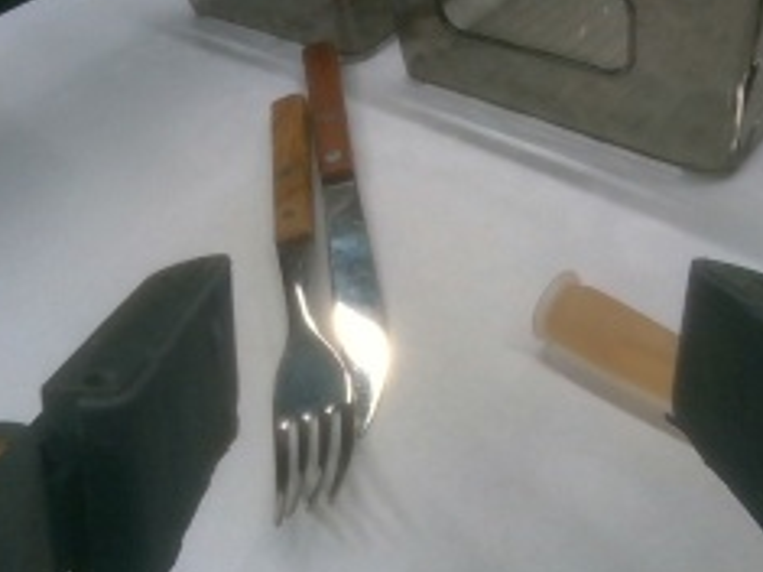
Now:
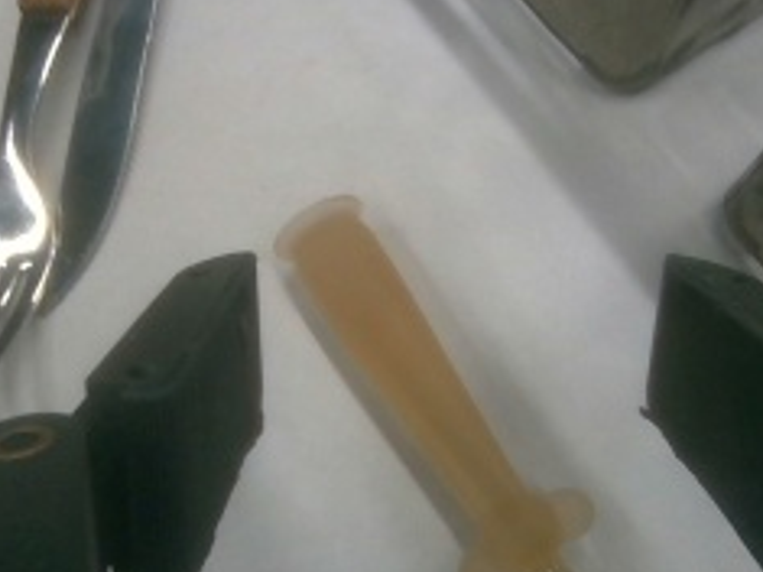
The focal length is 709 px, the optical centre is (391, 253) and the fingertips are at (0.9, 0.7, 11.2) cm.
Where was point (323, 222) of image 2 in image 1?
[560, 293]
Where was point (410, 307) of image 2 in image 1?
[656, 325]
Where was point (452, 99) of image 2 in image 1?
[602, 217]
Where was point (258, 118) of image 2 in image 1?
[469, 266]
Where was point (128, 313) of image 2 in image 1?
[430, 415]
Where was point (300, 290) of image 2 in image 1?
[559, 356]
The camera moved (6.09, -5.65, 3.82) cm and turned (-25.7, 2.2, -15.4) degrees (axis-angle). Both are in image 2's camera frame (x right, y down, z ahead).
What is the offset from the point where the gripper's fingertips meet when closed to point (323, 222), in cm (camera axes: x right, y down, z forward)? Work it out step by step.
Same point in image 1: (560, 293)
Lens distortion: small
With the camera's turn undone = (560, 293) rotated by (25.7, -2.2, 15.4) degrees = (568, 10)
Shift in x = 568 - 323 = 245 px
Pixels from centre = 568 - 391 = 177 px
Depth = (focal length * move right - pixels from centre * move ahead) / shift = (709 * 6.09 - 177 * 3.82) / 245 = (4317.81 - 676.14) / 245 = 3641.67 / 245 = 14.9 cm
Right of the camera = (x - centre x) * depth / focal length = (323 - 391) * 14.9 / 709 = -1.4 cm
Down from the camera = (y - centre y) * depth / focal length = (222 - 253) * 14.9 / 709 = -0.7 cm
Offset = (right, down, depth) - fingertips = (-1.4, -0.7, 14.9) - (0.9, 0.7, 11.2) = (-2.3, -1.4, 3.7) cm
Between the fingers? no
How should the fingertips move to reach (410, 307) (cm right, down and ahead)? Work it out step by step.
Same point in image 1: (656, 325)
Lens distortion: small
With the camera's turn undone = (656, 325) rotated by (25.7, -2.2, 15.4) degrees = (648, 70)
Shift in x = 648 - 410 = 238 px
Pixels from centre = 648 - 391 = 257 px
Depth = (focal length * move right - pixels from centre * move ahead) / shift = (709 * 6.09 - 257 * 3.82) / 238 = (4317.81 - 981.74) / 238 = 3336.07 / 238 = 14.0 cm
Right of the camera = (x - centre x) * depth / focal length = (410 - 391) * 14.0 / 709 = 0.4 cm
Down from the camera = (y - centre y) * depth / focal length = (307 - 253) * 14.0 / 709 = 1.1 cm
Offset = (right, down, depth) - fingertips = (0.4, 1.1, 14.0) - (0.9, 0.7, 11.2) = (-0.5, 0.4, 2.8) cm
Between the fingers? no
